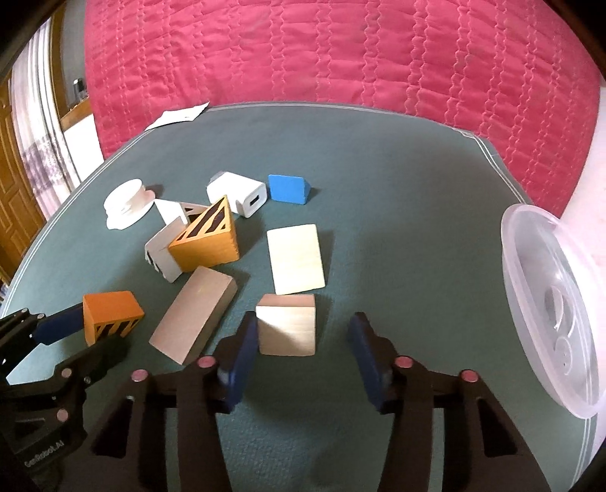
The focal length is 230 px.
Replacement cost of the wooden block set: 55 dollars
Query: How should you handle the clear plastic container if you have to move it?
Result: Grip it gently by the rim, since thin plastic can bend or slip if squeezed too hard.
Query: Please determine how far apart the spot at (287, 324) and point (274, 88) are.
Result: 51.7 cm
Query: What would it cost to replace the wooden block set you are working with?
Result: Replacing the wooden block set would cost 55 dollars.
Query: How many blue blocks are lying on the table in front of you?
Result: Just one.
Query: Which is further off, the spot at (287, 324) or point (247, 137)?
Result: point (247, 137)
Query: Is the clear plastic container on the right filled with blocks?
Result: No, there are no blocks in the clear plastic container.
